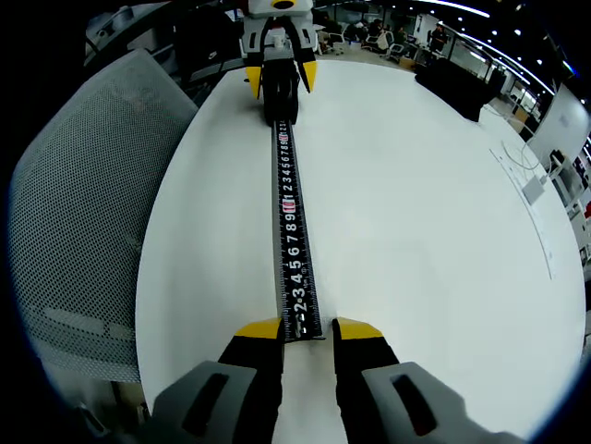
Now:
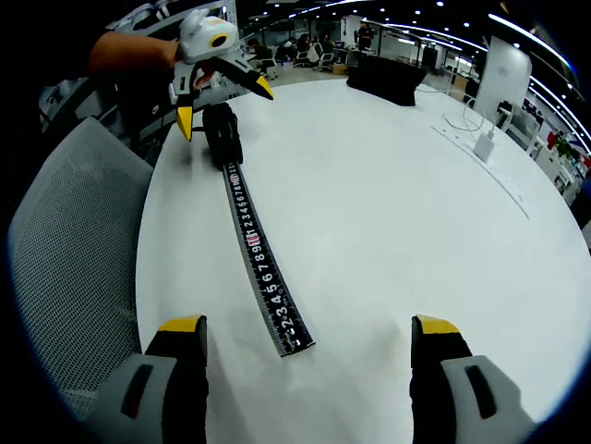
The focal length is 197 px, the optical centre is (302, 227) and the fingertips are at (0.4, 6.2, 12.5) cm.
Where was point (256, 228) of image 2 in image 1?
[295, 194]
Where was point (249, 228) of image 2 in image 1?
[288, 193]
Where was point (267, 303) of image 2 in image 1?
[285, 280]
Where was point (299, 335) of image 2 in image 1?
[308, 324]
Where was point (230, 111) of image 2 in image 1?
[294, 68]
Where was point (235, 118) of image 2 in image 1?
[298, 77]
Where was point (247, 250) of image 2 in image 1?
[279, 215]
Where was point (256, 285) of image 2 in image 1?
[279, 256]
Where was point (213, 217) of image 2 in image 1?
[251, 171]
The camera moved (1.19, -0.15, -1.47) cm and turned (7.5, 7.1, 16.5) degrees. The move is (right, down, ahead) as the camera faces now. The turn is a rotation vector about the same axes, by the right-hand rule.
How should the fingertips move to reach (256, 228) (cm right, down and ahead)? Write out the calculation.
In image 1: (295, 194)
Lens distortion: small
With the camera's turn undone = (295, 194) rotated by (-7.5, -7.1, -16.5) degrees = (265, 226)
Disparity in x = 265 - 256 = 9 px, too small to triangulate
Depth by eye ≈ 18.0 cm
Right of the camera ≈ -4.4 cm
Down from the camera ≈ 0.1 cm
Offset = (right, down, depth) - fingertips = (-4.4, 0.1, 18.0) - (0.4, 6.2, 12.5) = (-4.8, -6.1, 5.5) cm
If I closed now, would that point be between the fingertips? no
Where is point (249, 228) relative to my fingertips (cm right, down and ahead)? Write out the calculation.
In image 1: (288, 193)
Lens distortion: small
With the camera's turn undone = (288, 193) rotated by (-7.5, -7.1, -16.5) degrees = (258, 227)
Disparity in x = 258 - 249 = 9 px, too small to triangulate
Depth by eye ≈ 18.0 cm
Right of the camera ≈ -5.0 cm
Down from the camera ≈ 0.2 cm
Offset = (right, down, depth) - fingertips = (-5.0, 0.2, 18.0) - (0.4, 6.2, 12.5) = (-5.4, -6.0, 5.5) cm
If I closed now, would that point be between the fingertips? no
